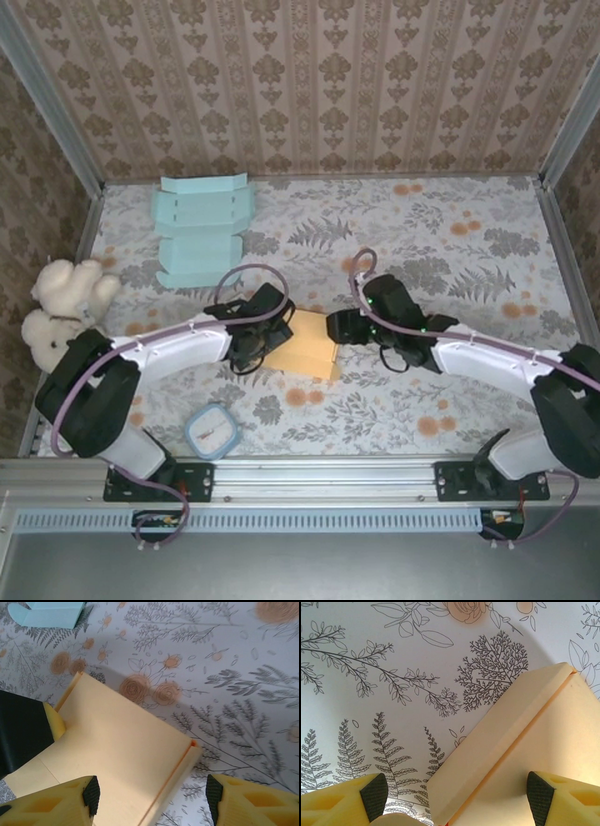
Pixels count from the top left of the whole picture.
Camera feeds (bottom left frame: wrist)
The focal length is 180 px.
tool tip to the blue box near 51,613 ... 14.5 in
